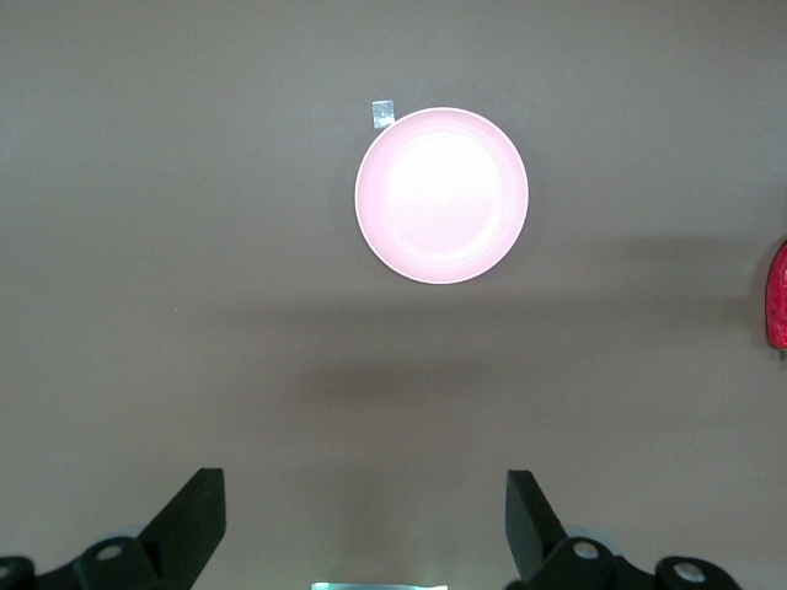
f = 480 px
range to the table at <364, 515> (millimeters)	654
the pink plate at <442, 194> span across (millimeters)	199
